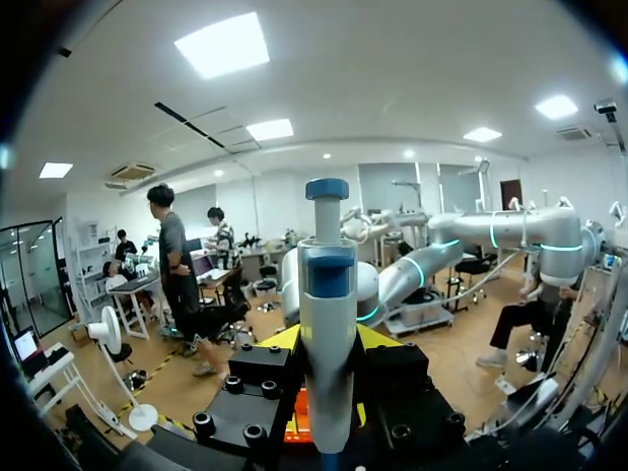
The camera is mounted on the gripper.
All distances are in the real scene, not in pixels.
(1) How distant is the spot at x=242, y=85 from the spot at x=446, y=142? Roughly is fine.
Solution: Just about 385 cm.
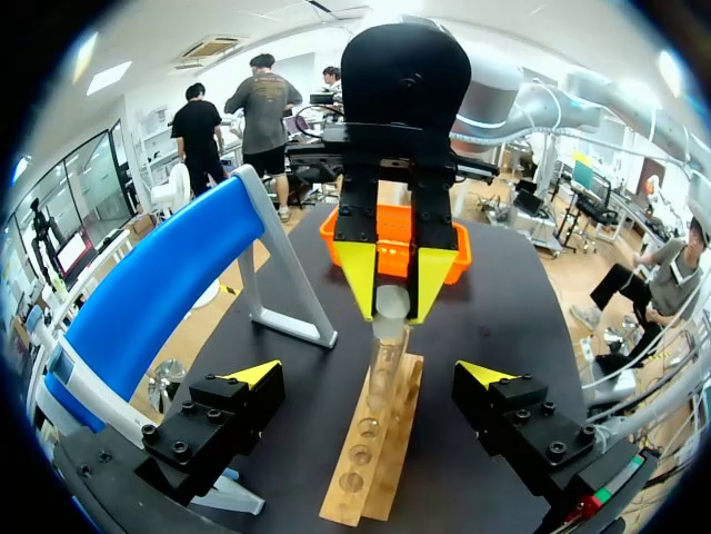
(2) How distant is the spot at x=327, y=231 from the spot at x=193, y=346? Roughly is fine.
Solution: Just about 134 cm.
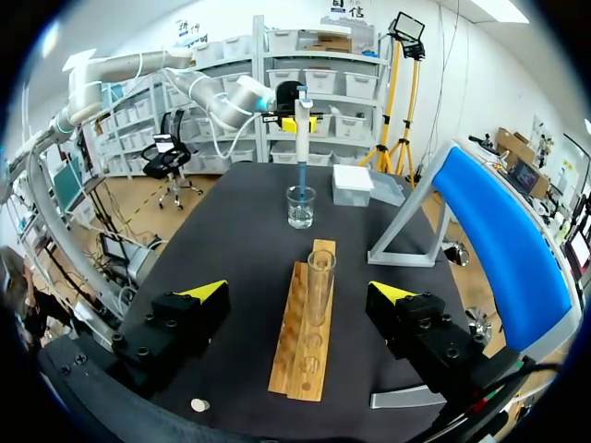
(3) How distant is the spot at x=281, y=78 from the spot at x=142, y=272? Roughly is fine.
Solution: Just about 181 cm.
